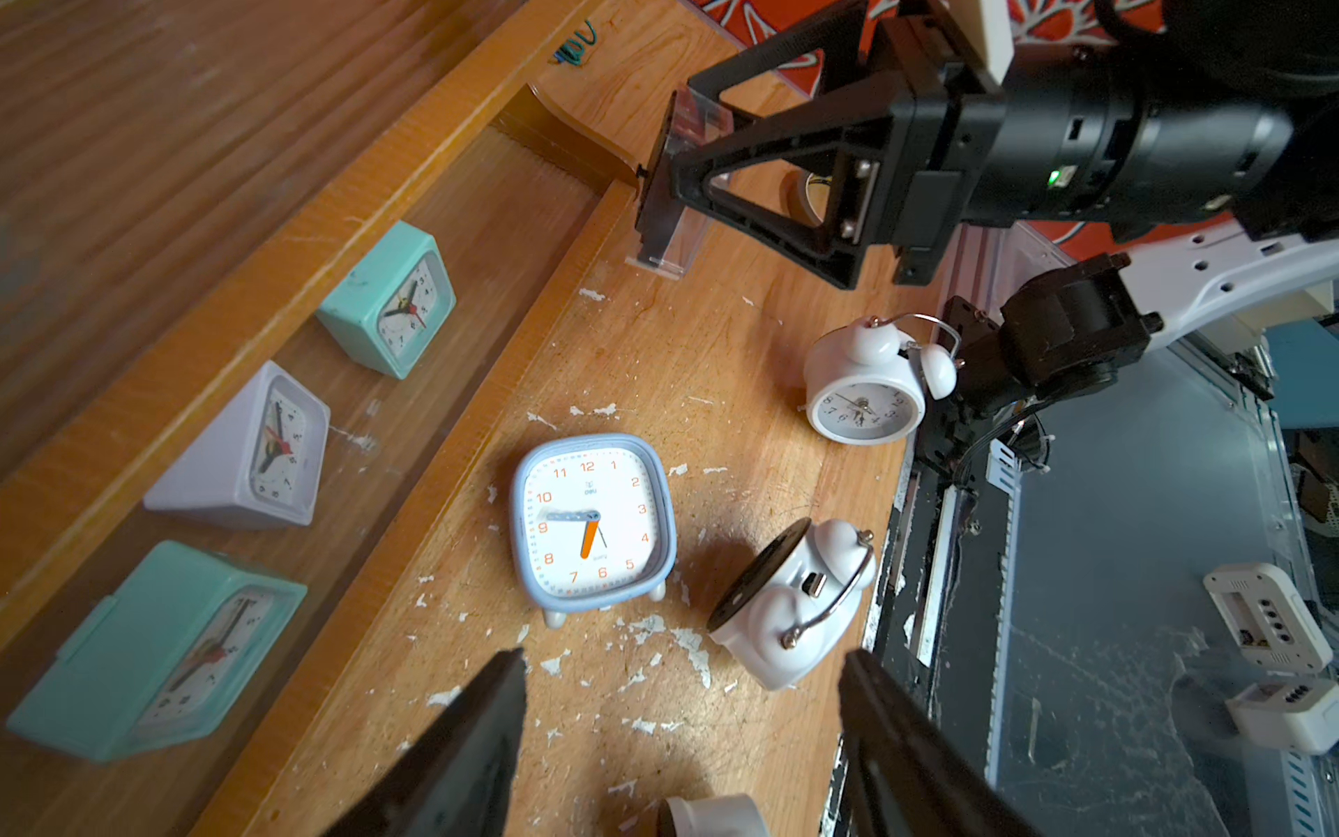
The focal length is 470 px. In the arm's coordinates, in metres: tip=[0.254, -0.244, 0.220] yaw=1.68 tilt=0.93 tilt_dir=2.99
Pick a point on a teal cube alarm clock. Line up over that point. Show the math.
Teal cube alarm clock: pixel (392, 300)
Where the gripper would land: (562, 644)
Error right in the picture ≈ -0.106 m
Error up in the picture ≈ 0.147 m
Picture right, in the arm's axes = (cos(yaw), sin(yaw)) = (cos(1.68), sin(1.68)) = (-0.109, 0.994)
Picture up, in the arm's axes = (-sin(yaw), cos(yaw)) = (-0.994, -0.109)
Move = error right · picture right + error up · picture up = -0.106 · (-0.109, 0.994) + 0.147 · (-0.994, -0.109) = (-0.135, -0.121) m
New position = tip + move = (0.254, -0.244) + (-0.135, -0.121) = (0.119, -0.365) m
Distance to move = √((-0.135)² + (-0.121)²) = 0.181 m
Lined up before the move (within 0.02 m)? 0.181 ≥ 0.02, so no
